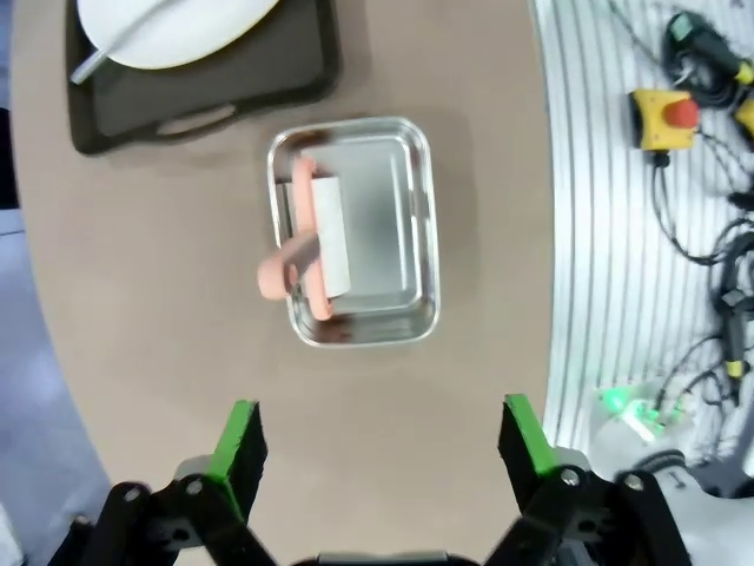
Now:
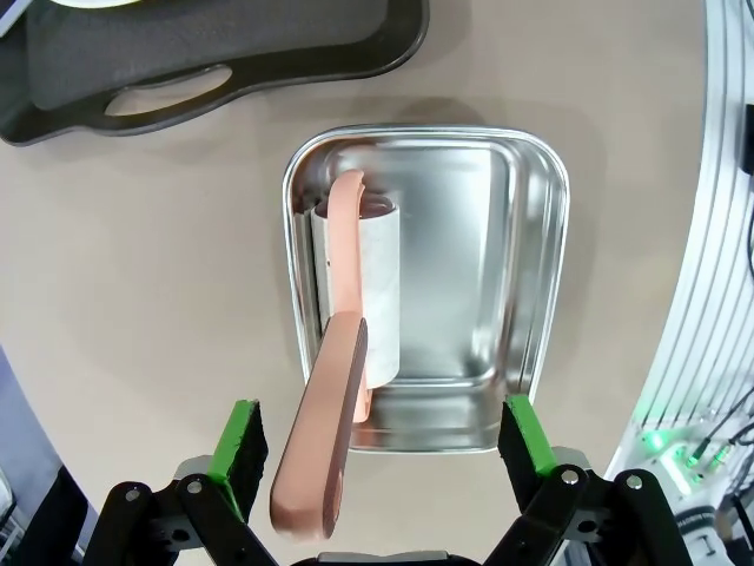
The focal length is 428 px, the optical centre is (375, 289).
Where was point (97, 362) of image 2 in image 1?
[131, 325]
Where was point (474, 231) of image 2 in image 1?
[390, 194]
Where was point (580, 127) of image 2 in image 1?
[450, 118]
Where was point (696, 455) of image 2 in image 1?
[656, 408]
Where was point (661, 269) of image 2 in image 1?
[535, 207]
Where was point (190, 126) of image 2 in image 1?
[209, 143]
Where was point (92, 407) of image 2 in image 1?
[123, 369]
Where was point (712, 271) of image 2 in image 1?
[625, 236]
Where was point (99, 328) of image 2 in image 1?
[137, 294]
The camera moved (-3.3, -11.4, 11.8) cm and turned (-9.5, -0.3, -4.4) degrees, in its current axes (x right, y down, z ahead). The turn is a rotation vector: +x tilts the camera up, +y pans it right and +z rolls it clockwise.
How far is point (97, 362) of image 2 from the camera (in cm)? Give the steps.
In image 1: (131, 325)
Lens distortion: too large to triangulate
Depth by eye ~ 30.8 cm
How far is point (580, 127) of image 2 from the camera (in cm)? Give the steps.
In image 1: (450, 118)
Lens distortion: too large to triangulate
Depth by eye ~ 21.2 cm
